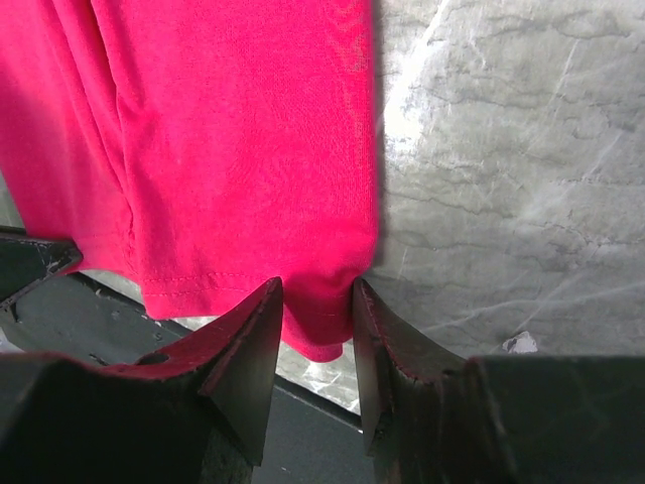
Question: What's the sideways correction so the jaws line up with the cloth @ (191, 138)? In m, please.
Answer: left by 0.049 m

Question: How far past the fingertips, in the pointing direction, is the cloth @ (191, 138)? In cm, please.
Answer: approx. 4.7 cm

